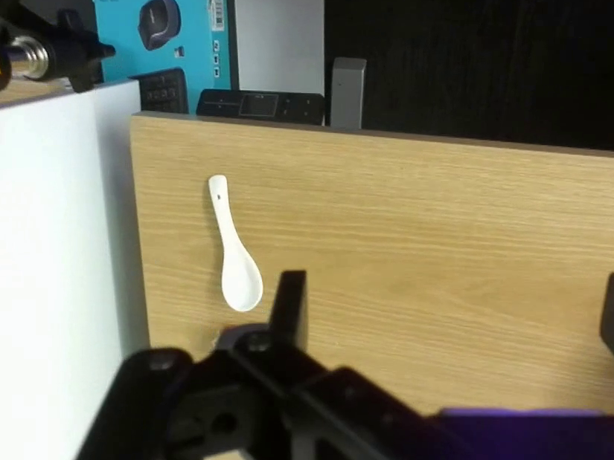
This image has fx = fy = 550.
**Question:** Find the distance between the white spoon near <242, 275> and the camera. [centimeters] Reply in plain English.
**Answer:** The depth of the white spoon near <242, 275> is 58 cm.

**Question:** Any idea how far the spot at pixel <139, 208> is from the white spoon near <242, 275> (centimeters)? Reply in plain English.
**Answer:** A string stretched from the spot at pixel <139, 208> to the white spoon near <242, 275> would measure 14 cm.

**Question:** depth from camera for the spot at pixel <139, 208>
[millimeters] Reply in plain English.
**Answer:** The estimated depth of the spot at pixel <139, 208> from the camera is 606 mm.

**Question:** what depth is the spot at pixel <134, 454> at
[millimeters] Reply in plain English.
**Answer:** Looking through the camera, the spot at pixel <134, 454> is about 87 mm away.

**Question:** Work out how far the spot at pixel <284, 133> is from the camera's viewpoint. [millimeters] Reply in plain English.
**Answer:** The estimated depth of the spot at pixel <284, 133> from the camera is 529 mm.

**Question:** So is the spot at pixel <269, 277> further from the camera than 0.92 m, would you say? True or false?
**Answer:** false

